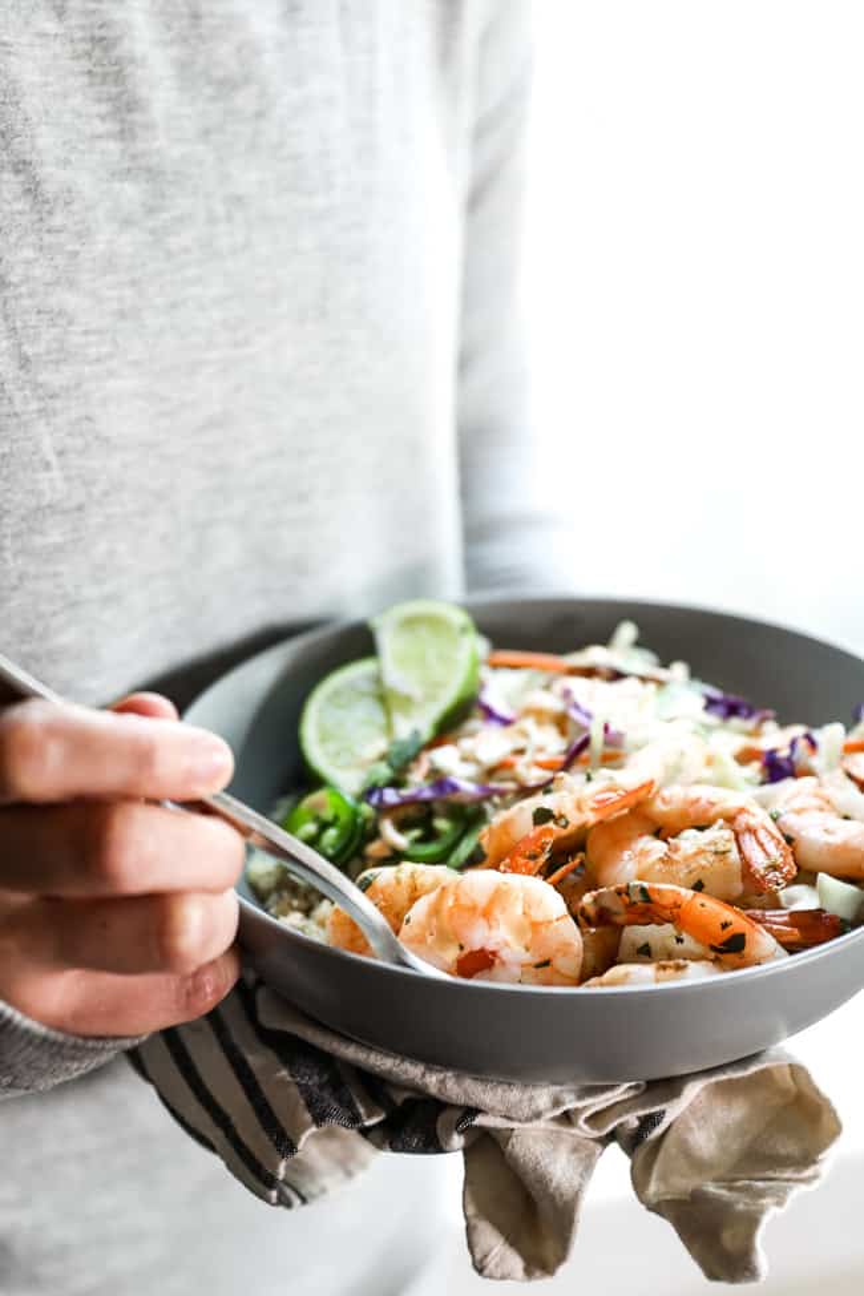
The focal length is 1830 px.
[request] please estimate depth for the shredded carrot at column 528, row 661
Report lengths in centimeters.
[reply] Approximately 70.0 cm.
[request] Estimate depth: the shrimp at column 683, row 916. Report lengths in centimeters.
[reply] It's about 52.8 cm away.
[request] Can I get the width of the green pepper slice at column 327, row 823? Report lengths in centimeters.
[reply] It's about 2.4 cm across.
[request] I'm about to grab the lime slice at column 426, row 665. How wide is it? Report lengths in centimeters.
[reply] Probably around 5.2 cm.
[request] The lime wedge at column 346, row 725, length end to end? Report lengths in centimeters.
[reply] I'd put the lime wedge at column 346, row 725 at 4.8 cm.
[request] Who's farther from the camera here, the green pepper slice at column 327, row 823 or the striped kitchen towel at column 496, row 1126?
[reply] That would be the green pepper slice.
